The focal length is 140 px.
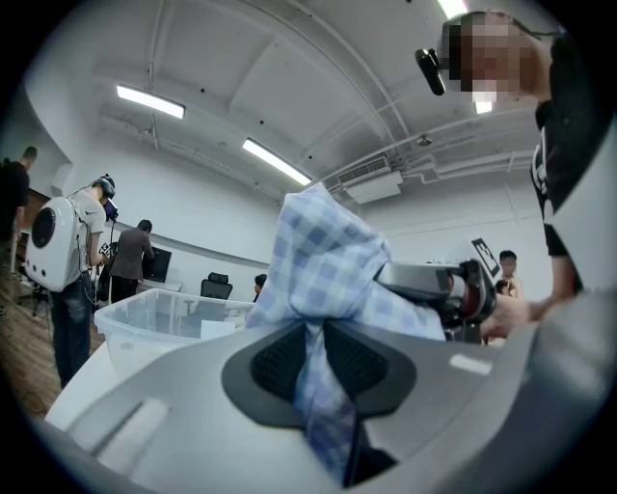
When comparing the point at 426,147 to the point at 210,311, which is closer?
the point at 210,311

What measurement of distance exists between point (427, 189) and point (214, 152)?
3996 mm

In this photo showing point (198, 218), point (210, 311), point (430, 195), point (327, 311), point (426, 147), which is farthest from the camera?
point (198, 218)

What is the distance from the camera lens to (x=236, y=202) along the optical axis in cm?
293.1

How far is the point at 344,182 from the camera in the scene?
236.0 cm

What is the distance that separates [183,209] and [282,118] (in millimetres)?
2421

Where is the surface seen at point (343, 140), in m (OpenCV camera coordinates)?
(0.535, -1.741, 2.063)

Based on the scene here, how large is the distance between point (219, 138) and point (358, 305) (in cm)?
322.5

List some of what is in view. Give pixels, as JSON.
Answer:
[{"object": "cloth", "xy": [328, 260]}]

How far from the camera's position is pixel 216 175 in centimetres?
262.7

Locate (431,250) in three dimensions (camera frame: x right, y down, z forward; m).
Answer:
(1.869, 0.073, 1.885)

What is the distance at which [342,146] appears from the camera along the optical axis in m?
2.178

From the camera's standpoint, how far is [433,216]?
194.6 centimetres

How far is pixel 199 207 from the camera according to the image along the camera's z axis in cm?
242.1

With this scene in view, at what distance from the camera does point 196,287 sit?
2.351 m

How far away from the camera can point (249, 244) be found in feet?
10.103

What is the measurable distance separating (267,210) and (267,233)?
1.885ft

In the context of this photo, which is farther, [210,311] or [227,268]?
[227,268]
